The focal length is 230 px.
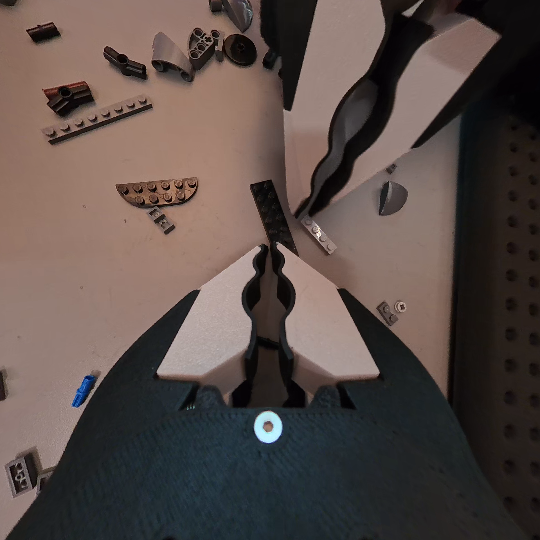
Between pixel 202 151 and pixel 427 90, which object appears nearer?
pixel 427 90

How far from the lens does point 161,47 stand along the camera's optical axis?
0.146m

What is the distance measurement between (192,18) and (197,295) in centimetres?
20.8

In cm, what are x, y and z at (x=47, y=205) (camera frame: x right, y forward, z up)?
(-12.8, 13.0, 3.7)

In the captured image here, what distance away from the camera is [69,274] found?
0.422 ft

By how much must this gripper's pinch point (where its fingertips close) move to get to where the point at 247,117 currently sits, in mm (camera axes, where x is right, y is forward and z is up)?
(-16, 13, 96)

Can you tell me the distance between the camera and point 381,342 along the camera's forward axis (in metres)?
0.072

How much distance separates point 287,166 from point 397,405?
111mm

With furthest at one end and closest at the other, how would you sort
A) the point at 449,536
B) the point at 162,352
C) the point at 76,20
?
the point at 76,20, the point at 162,352, the point at 449,536

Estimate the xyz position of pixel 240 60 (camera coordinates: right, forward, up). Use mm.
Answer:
(-22, 165, 153)

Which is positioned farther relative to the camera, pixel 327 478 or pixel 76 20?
pixel 76 20

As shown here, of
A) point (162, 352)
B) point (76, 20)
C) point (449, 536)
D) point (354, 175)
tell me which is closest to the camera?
point (449, 536)

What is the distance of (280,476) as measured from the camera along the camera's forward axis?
4.2cm

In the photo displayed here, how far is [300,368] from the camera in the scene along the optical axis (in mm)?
68

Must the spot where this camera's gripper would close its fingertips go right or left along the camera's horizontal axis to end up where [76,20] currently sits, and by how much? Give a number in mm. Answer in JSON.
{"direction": "left", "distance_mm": 126}

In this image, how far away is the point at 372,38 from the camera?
7.7cm

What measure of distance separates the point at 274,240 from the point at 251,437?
122mm

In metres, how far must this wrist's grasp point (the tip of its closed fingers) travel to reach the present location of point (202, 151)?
0.080

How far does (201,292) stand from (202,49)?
177mm

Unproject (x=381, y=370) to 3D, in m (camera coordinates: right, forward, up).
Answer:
(0.032, 0.064, -0.029)

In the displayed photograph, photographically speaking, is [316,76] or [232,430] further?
[316,76]

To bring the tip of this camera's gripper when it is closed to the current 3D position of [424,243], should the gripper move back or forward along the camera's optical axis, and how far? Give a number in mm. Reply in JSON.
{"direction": "forward", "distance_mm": 32}

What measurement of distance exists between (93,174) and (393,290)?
217 millimetres

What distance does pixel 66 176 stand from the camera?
0.134m

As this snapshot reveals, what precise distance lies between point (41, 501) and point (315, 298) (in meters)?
0.084

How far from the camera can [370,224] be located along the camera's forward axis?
0.576 ft

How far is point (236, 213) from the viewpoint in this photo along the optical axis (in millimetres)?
154
